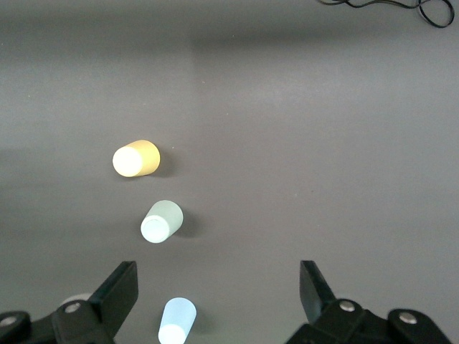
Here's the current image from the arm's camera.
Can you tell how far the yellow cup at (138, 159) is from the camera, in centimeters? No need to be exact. 52 cm
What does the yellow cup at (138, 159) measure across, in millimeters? 65 mm
